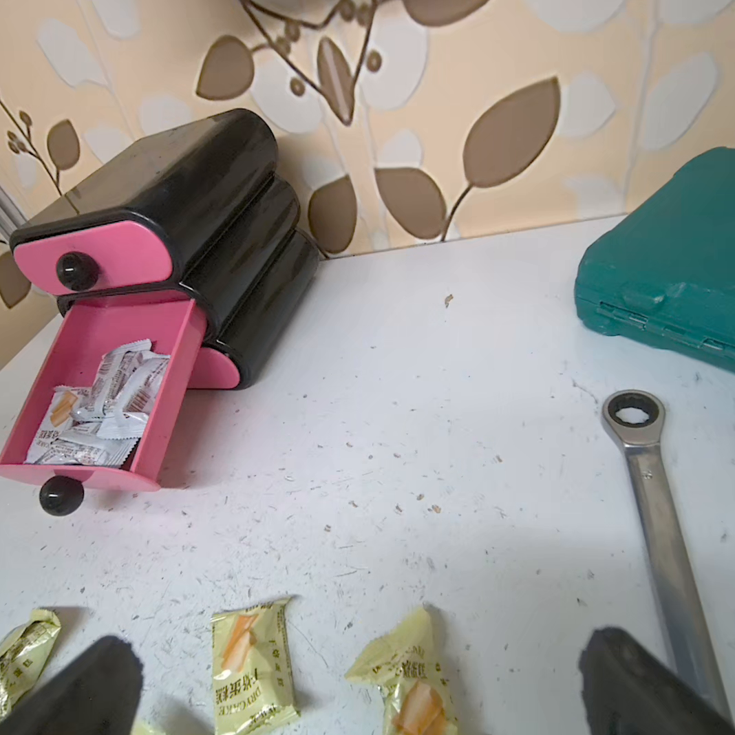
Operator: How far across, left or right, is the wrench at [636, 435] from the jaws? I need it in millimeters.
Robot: right by 181
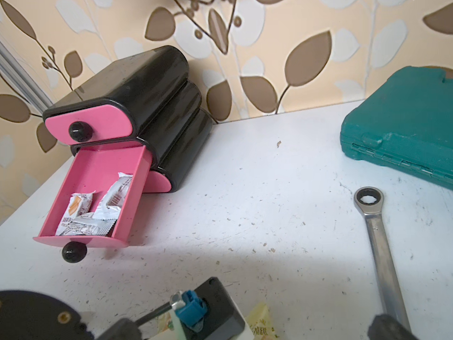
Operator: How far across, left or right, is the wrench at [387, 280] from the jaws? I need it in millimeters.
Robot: right by 145
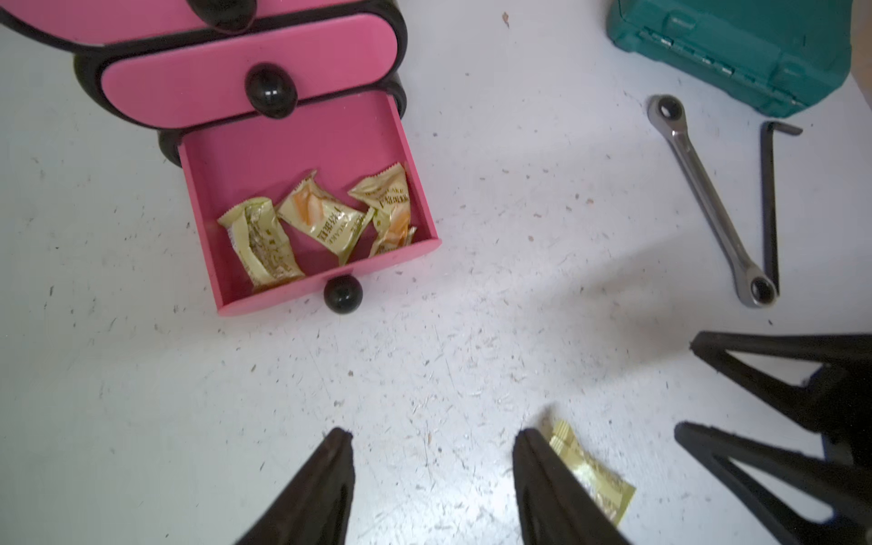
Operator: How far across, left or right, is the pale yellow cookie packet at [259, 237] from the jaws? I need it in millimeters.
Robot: left by 133
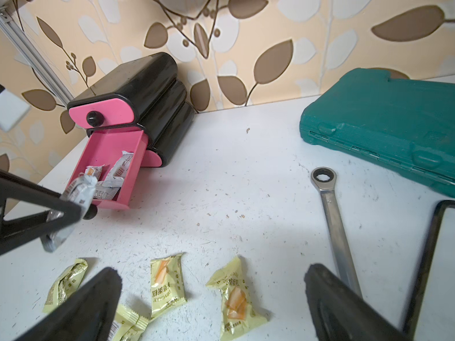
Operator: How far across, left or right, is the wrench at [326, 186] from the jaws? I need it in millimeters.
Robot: right by 181
